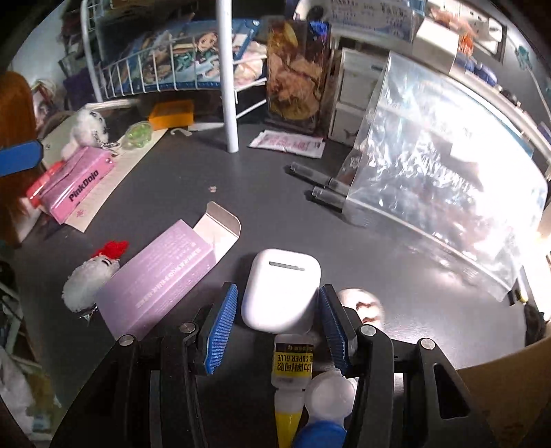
(1) Compare pixel (132, 127) with pixel (435, 163): which one is closer to the camera?
Solution: Pixel (435, 163).
(2) Compare pixel (145, 97) with pixel (251, 286): which one is closer to the camera?
Solution: Pixel (251, 286).
(3) Compare pixel (201, 196) with pixel (278, 242): which one is closer to the camera?
Solution: Pixel (278, 242).
(4) Estimate the distance between the camera and pixel (442, 126). (in inches) No need to be exact. Write numbers in words.
Solution: Five inches.
(5) Distance of pixel (442, 126) relative to pixel (278, 242)? (in inches) No need to be exact. Write numbers in words.
Solution: Seven inches.
